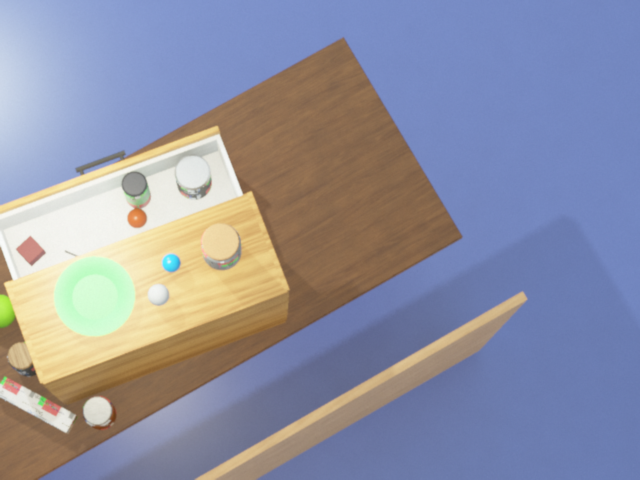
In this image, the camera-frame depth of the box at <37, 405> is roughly 4.13 m.
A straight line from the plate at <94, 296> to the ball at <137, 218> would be 0.22 m long.
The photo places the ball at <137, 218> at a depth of 3.89 m.
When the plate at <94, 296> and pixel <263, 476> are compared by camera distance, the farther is pixel <263, 476>.
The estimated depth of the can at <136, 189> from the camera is 3.81 m.
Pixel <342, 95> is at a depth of 4.31 m.
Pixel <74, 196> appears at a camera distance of 3.87 m.
